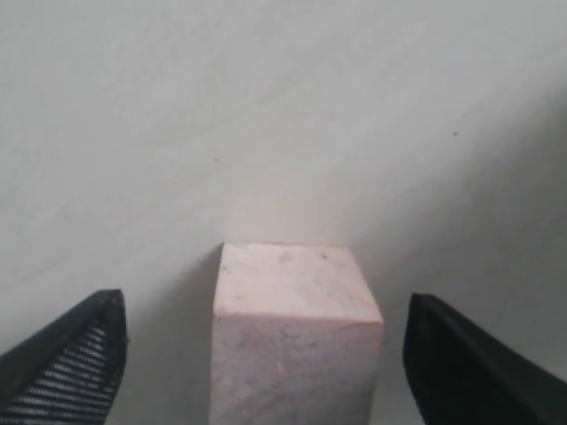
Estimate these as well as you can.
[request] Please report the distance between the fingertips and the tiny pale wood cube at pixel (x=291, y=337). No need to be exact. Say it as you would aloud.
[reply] twenty-one millimetres
